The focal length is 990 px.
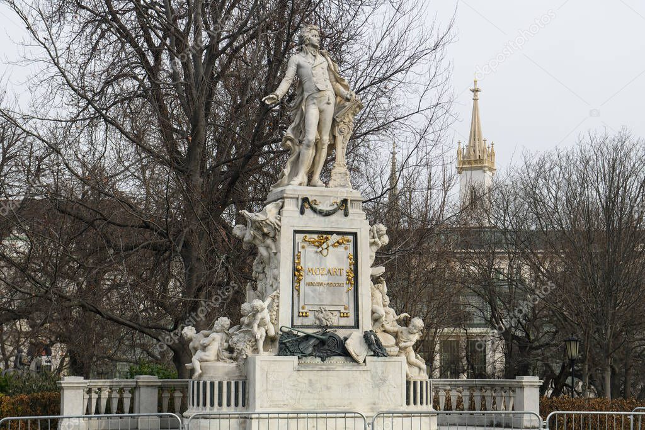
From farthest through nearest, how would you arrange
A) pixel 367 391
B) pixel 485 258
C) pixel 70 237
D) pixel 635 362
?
pixel 485 258
pixel 635 362
pixel 70 237
pixel 367 391

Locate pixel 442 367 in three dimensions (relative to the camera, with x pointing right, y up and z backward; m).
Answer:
(5.21, -6.64, -43.09)

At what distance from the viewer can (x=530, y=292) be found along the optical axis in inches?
1369

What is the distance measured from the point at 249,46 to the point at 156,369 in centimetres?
926

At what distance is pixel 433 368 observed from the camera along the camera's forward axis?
3622 centimetres

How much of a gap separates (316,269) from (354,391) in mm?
1924

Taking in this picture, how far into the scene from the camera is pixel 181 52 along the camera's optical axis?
73.0 ft

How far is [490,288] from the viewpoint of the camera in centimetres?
3719

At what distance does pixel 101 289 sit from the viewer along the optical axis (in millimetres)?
21312

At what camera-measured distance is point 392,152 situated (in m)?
25.5

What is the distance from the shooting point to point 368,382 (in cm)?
1471

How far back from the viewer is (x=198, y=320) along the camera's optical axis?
2075cm

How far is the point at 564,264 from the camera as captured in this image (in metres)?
32.7

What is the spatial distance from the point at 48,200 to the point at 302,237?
26.0ft

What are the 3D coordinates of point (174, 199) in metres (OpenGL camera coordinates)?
(-3.36, 0.34, -22.52)

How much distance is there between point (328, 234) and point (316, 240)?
0.76ft

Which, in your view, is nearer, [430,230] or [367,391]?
[367,391]

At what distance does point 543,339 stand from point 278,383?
25.4 m

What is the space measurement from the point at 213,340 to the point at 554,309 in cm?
1929

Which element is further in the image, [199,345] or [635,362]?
[635,362]

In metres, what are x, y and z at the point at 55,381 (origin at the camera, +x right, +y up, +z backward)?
(-5.75, -3.57, -21.33)

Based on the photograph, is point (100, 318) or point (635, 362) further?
point (635, 362)

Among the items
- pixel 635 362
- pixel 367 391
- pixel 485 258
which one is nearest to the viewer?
pixel 367 391
